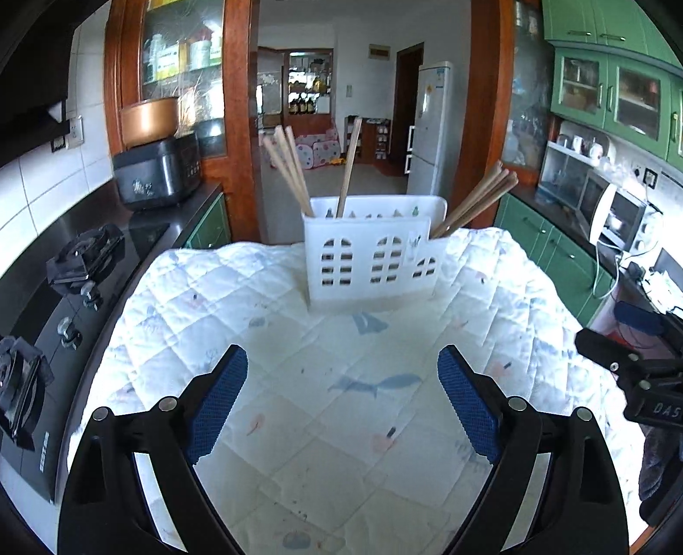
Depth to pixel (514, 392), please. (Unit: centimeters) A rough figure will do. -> 26 cm
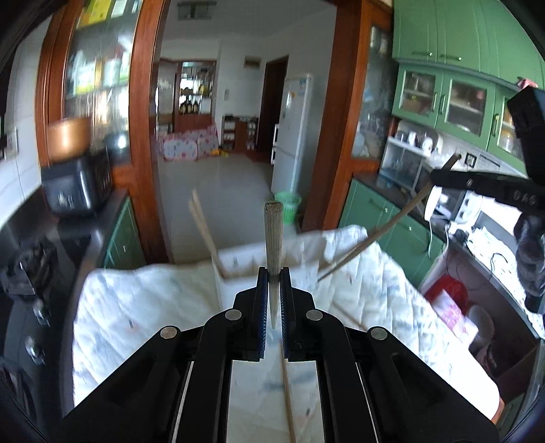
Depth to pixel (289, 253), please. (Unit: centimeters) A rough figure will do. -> 35 cm
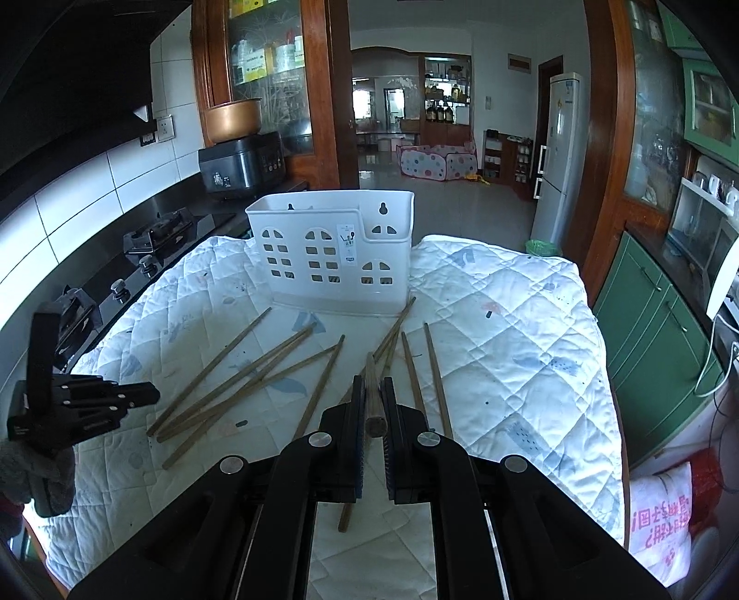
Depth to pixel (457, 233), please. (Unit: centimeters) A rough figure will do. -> 229 cm
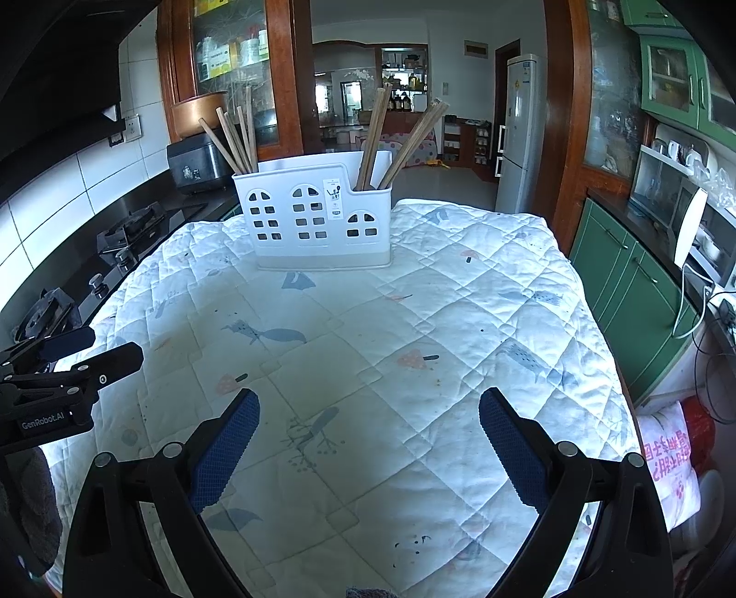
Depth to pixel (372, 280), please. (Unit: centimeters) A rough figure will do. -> 35 cm
